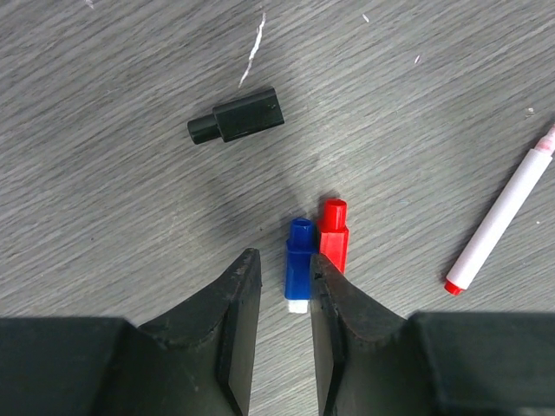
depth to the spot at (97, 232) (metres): 0.154
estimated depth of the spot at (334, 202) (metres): 0.149
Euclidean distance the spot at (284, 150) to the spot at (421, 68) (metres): 0.060
